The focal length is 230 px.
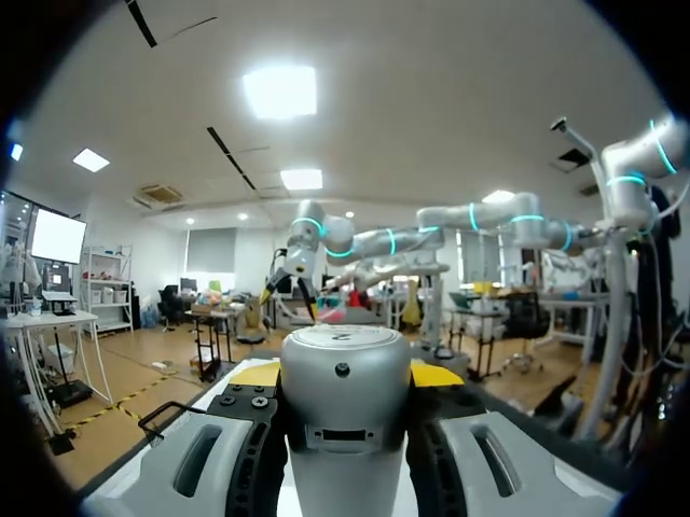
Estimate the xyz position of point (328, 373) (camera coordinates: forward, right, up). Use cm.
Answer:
(7.2, -0.7, -3.7)

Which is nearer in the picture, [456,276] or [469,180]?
[469,180]

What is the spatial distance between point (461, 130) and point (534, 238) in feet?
6.983

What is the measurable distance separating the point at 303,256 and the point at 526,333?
2666 millimetres

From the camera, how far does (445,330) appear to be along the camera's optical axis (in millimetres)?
3263

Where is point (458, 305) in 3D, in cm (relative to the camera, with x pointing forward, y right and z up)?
(247.0, 128.5, -46.6)

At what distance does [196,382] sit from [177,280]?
4.097m

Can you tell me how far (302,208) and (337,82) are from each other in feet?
5.001

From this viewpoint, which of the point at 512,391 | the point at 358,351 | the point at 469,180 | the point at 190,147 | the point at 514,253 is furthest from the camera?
the point at 514,253

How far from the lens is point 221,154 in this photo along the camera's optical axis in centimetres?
232.0

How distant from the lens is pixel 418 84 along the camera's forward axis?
1427mm

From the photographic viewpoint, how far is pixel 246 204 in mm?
3884

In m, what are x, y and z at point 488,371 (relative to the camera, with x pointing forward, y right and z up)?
(1.894, 1.454, -1.102)

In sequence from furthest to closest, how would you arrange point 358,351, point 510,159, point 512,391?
point 510,159
point 512,391
point 358,351

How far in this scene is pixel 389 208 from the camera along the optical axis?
442.4 centimetres

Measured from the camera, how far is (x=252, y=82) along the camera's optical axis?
1245 millimetres

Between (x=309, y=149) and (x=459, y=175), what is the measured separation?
2247mm

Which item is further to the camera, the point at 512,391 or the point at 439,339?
the point at 439,339

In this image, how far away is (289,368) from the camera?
78 millimetres

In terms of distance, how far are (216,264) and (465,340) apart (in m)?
5.280

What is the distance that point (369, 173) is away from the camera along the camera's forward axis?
322.7 centimetres

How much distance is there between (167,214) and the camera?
3.660 metres

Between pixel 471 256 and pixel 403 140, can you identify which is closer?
pixel 403 140
